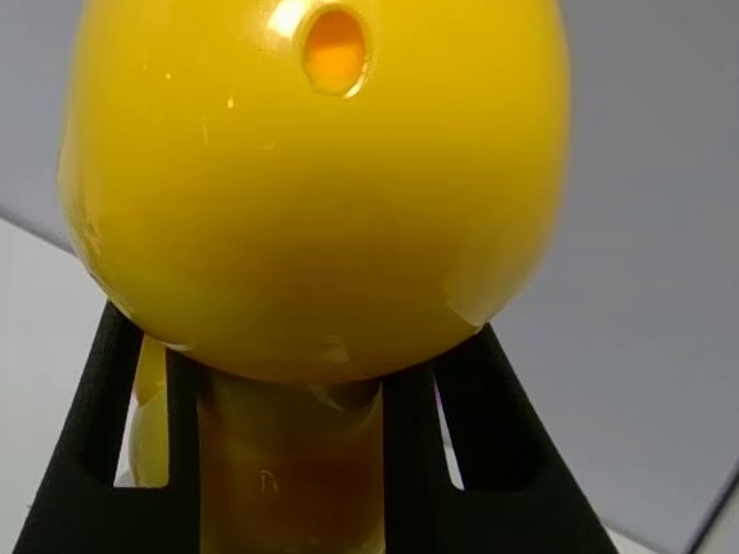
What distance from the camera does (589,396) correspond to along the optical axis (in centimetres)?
34.4

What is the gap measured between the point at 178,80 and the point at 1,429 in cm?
37.0

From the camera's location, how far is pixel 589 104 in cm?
27.1

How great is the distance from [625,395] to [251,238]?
0.917 ft

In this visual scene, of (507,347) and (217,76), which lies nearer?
(217,76)

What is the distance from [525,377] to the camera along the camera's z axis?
14.04 inches

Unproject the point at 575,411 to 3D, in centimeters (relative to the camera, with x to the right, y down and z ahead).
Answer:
(7.8, 5.3, 35.3)

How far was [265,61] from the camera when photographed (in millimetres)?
76

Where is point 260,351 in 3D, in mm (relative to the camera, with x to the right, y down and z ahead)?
(-12, 8, 89)

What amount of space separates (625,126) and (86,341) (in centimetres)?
29.4

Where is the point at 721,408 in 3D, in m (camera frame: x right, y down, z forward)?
(0.117, 0.045, 0.316)

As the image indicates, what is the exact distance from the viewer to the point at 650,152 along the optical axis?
271mm

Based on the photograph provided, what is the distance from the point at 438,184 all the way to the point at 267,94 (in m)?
0.018

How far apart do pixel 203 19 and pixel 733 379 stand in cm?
27.2

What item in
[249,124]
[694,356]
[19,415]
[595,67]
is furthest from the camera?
[19,415]

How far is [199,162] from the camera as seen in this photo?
7.8 cm

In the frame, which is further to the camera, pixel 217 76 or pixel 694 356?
pixel 694 356

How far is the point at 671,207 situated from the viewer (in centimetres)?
27.9

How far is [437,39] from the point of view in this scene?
0.259ft

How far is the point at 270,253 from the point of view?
0.265ft

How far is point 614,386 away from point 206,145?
28.3 centimetres

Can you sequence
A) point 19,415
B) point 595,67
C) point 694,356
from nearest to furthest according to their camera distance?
1. point 595,67
2. point 694,356
3. point 19,415
